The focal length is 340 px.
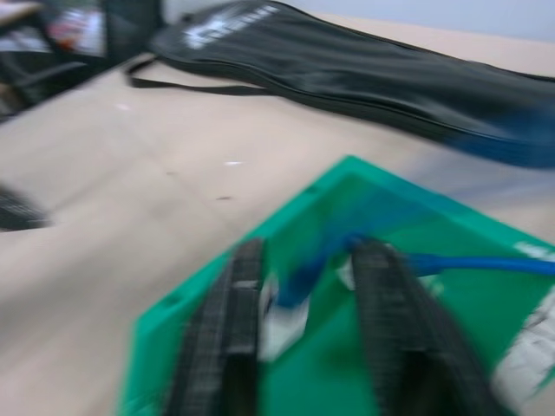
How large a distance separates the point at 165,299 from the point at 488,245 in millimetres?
137

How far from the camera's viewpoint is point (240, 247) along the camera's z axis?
0.092 meters

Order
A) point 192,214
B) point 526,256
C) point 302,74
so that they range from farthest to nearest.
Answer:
point 302,74, point 192,214, point 526,256

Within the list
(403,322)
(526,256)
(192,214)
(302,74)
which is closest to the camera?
(403,322)

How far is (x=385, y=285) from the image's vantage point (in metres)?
0.074

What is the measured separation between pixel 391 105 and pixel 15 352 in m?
0.365

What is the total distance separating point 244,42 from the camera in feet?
1.528

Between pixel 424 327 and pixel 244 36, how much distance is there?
49.1cm

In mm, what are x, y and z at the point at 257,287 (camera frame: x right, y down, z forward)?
(-3, 17, 74)

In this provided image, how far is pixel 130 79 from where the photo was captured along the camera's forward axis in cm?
57.3

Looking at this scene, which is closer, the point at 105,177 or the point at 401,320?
the point at 401,320

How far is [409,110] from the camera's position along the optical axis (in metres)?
0.309

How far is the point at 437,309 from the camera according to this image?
2.72 inches

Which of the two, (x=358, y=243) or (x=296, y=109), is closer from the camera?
(x=358, y=243)

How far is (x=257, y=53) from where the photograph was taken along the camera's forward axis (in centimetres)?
44.6

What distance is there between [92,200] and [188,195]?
0.377 feet

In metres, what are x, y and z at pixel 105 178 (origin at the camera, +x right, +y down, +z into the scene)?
(-0.191, -0.034, 0.388)

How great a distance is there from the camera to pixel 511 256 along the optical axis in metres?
0.134

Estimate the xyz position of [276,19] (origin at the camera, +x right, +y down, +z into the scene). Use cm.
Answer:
(0.5, -27.6, 49.7)

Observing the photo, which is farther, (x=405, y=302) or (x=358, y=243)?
(x=358, y=243)

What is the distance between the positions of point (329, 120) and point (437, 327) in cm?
33.0

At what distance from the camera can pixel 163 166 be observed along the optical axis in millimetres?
378

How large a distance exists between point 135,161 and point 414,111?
30.4 centimetres
